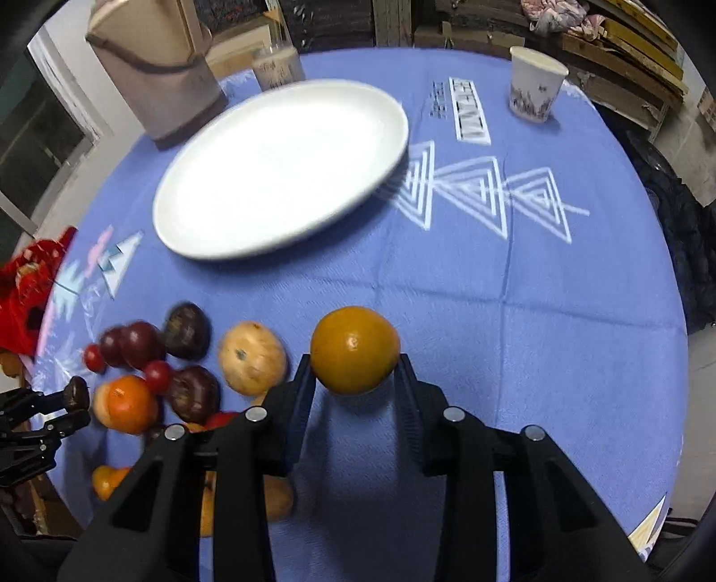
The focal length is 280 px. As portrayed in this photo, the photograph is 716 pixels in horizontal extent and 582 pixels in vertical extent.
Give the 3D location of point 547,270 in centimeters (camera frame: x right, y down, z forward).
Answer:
(13.8, -1.7, 16.0)

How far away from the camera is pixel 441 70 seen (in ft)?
0.969

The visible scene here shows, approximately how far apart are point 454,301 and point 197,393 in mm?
176

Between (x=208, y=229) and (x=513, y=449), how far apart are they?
258mm

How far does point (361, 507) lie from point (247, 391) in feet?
0.315

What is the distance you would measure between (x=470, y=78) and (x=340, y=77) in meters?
0.195

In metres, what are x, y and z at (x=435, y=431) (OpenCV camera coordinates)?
(0.024, 0.040, 0.071)

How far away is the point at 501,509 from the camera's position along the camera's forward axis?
10.7cm

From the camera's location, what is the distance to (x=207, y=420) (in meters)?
0.148

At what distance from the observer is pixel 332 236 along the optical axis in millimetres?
199

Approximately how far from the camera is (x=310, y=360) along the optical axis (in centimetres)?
11.5

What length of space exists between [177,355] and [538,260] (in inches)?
10.54

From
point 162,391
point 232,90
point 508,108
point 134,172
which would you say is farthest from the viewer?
point 232,90

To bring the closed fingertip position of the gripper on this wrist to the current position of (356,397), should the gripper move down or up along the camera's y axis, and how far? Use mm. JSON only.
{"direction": "down", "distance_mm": 23}

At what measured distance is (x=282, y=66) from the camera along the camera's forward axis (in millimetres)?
250

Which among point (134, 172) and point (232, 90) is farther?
point (232, 90)

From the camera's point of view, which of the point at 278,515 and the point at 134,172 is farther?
the point at 134,172

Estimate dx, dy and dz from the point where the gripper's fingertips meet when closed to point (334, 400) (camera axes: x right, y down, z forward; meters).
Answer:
(-0.013, 0.026, 0.024)

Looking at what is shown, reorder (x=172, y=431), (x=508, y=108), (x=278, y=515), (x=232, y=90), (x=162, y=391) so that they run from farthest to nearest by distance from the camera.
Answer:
(x=232, y=90) > (x=508, y=108) > (x=162, y=391) > (x=278, y=515) > (x=172, y=431)

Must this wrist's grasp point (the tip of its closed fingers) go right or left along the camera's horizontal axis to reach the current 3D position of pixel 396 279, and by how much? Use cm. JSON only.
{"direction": "right", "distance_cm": 2.7}

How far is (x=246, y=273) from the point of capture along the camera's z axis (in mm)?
199

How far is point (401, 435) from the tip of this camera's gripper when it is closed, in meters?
0.051

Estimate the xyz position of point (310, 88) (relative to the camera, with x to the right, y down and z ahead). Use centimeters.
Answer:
(-5.2, -24.8, 25.9)

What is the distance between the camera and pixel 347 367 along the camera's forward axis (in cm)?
10.1

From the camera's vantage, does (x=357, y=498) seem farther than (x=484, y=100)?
No

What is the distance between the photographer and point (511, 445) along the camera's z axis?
6.4 centimetres

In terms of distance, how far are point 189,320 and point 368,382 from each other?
0.138 meters
